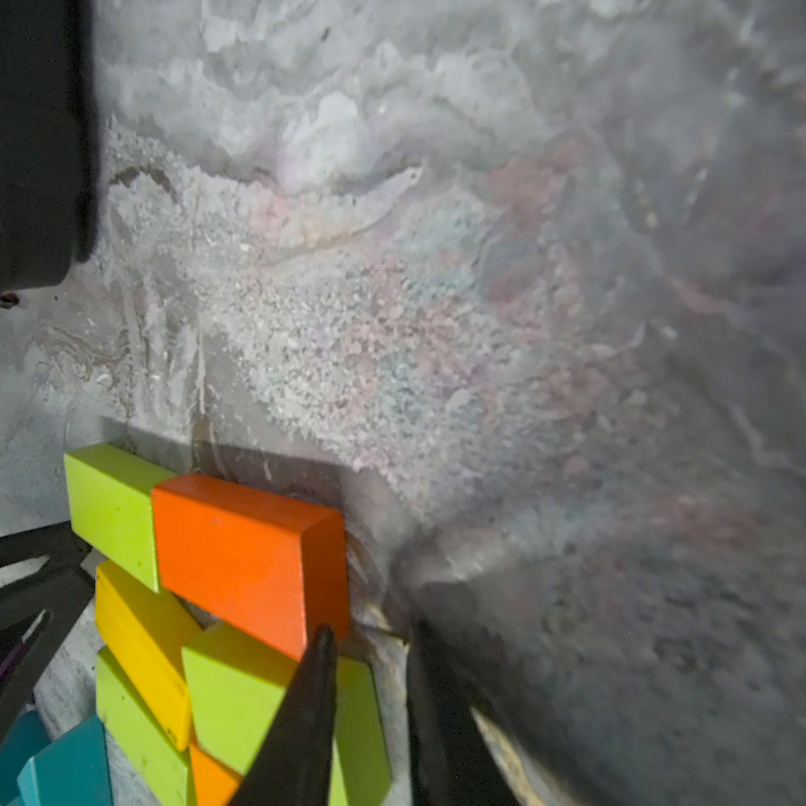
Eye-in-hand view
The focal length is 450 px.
Q: In a straight line, how far is the red-orange brick at column 246, row 552 from the fingertips?
A. 4 cm
B. 2 cm
A: A
